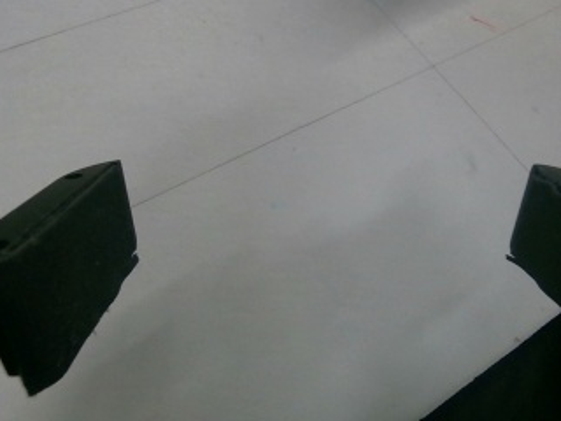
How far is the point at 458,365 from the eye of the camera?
11.7 cm

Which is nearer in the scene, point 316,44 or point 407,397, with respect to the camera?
point 407,397

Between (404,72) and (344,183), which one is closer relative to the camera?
(344,183)

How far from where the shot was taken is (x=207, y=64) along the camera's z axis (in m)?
0.165

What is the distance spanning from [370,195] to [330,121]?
0.036 meters

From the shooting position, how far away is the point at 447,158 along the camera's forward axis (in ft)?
0.487

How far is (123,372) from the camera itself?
0.115 m

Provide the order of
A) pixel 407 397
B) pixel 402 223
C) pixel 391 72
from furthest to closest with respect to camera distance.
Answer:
pixel 391 72
pixel 402 223
pixel 407 397

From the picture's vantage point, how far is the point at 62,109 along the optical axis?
153mm

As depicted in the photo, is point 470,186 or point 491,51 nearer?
point 470,186

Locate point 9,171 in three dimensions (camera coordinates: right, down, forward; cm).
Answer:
(-9.8, -1.4, 14.2)

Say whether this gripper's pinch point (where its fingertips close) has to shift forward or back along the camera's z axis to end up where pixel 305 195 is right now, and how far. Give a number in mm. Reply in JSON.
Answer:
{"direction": "forward", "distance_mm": 33}

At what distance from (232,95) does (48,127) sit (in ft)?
0.234

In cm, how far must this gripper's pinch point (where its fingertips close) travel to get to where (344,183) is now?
3.8

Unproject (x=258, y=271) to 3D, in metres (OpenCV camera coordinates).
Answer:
(-0.007, 0.020, 0.128)

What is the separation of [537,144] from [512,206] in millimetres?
34

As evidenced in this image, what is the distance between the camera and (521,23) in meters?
0.181

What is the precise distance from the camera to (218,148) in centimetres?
14.7

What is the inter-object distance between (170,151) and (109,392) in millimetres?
83

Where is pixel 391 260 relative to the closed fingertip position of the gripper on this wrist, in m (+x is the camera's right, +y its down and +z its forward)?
(0.029, 0.022, 0.023)

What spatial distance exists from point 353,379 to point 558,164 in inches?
4.74

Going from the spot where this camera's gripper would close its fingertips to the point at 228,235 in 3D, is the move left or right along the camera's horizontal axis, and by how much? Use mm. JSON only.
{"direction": "left", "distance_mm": 28}

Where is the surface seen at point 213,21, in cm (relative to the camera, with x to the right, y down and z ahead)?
(-3.1, -8.6, 17.5)

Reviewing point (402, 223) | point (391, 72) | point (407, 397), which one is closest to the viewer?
point (407, 397)

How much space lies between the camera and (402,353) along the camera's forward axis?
118 millimetres

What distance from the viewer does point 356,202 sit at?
14.0 cm

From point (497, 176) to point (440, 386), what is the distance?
0.273ft
